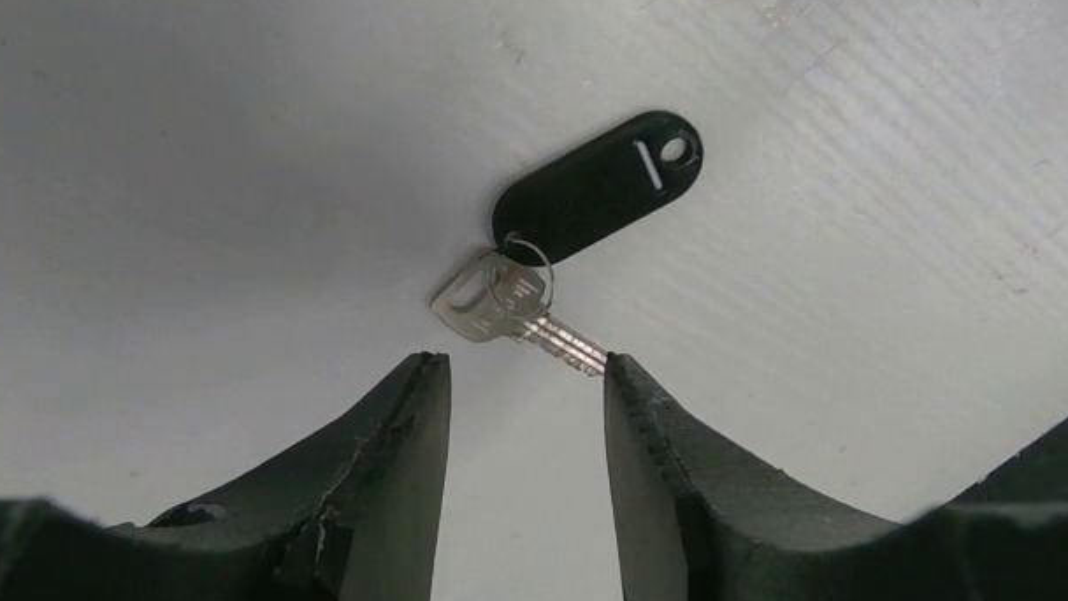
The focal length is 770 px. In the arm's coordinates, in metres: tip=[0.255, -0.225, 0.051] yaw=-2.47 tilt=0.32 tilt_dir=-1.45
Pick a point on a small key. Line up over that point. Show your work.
Small key: at (499, 310)
Spot straight below the gripper: (503, 280)
Offset right in the image ≈ -0.001 m
Offset up in the image ≈ -0.008 m
Image right, in the arm's axes = (cos(yaw), sin(yaw)) = (cos(-2.47), sin(-2.47)) = (-0.783, -0.622)
Image up, in the arm's axes = (-sin(yaw), cos(yaw)) = (0.622, -0.783)
Move = offset right × image right + offset up × image up = -0.001 × (-0.783, -0.622) + (-0.008) × (0.622, -0.783) = (-0.004, 0.007) m
Target = tip + move = (0.255, -0.225) + (-0.004, 0.007) = (0.251, -0.218) m
Length of the move = √((-0.004)² + 0.007²) = 0.008 m
Already lined up (within 0.02 m)? 0.008 < 0.02, so yes
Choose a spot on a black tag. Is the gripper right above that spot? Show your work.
Black tag: at (624, 174)
Spot straight below the gripper: (503, 280)
Offset right in the image ≈ 0.025 m
Offset up in the image ≈ 0.027 m
Image right, in the arm's axes = (cos(yaw), sin(yaw)) = (cos(-2.47), sin(-2.47)) = (-0.783, -0.622)
Image up, in the arm's axes = (-sin(yaw), cos(yaw)) = (0.622, -0.783)
Move = offset right × image right + offset up × image up = 0.025 × (-0.783, -0.622) + 0.027 × (0.622, -0.783) = (-0.003, -0.037) m
Target = tip + move = (0.255, -0.225) + (-0.003, -0.037) = (0.252, -0.262) m
Length of the move = √((-0.003)² + (-0.037)²) = 0.037 m
Lined up (within 0.02 m)? 0.037 ≥ 0.02, so no
